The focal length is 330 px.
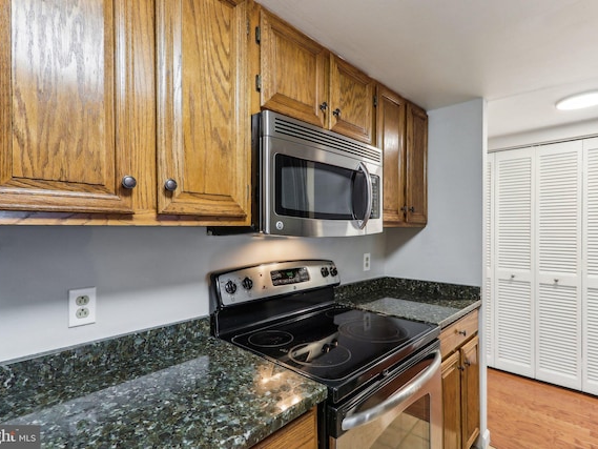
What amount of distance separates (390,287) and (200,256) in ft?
5.15

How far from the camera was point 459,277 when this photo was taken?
2133 mm

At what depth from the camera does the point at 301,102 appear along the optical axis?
1339 mm

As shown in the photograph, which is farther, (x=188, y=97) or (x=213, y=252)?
(x=213, y=252)

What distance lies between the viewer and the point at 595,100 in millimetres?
2058

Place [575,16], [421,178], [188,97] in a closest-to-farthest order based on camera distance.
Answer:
1. [188,97]
2. [575,16]
3. [421,178]

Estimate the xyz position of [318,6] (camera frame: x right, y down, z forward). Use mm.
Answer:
(73, -788, 1190)

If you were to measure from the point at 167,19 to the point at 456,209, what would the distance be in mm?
1926

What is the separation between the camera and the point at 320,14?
4.05 feet

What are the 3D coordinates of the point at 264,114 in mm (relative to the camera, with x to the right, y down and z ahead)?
(-118, -377, 1124)

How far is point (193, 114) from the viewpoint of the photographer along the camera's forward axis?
3.23ft

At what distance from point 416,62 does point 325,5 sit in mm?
630

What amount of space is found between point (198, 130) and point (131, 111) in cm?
19

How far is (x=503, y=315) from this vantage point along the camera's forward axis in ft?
9.80

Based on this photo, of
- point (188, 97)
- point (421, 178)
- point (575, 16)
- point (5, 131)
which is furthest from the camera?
point (421, 178)

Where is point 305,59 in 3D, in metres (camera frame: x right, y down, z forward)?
(0.03, -0.69, 1.37)

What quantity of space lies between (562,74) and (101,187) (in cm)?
221

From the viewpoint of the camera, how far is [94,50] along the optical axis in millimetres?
796

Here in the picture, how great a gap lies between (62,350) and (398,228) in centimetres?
208

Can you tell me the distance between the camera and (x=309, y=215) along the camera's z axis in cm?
125

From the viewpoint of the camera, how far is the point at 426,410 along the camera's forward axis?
139 cm

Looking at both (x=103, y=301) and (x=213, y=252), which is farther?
(x=213, y=252)

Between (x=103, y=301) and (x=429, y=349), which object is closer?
(x=103, y=301)
